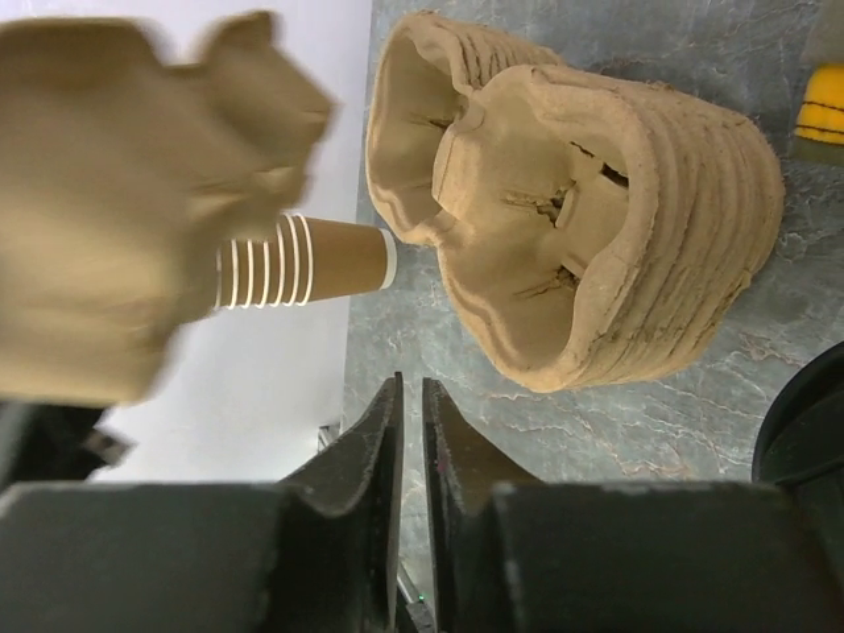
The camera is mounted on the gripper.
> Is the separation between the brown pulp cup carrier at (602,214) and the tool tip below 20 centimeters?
Yes.
